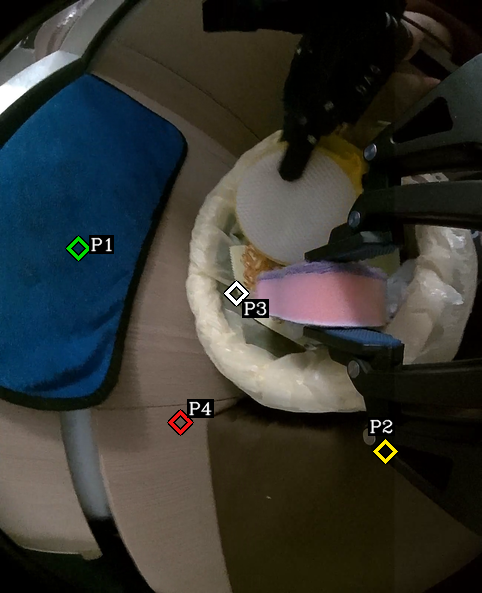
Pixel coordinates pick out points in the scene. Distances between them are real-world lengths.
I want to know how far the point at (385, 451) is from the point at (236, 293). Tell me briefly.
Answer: My estimate is 7.5 inches.
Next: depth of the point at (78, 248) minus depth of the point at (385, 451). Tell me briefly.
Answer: Roughly 3.3 inches farther from the camera.
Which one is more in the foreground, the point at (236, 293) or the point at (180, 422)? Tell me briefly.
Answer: The point at (180, 422), it seems.
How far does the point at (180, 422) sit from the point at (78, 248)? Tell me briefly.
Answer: Close to 6.6 inches.
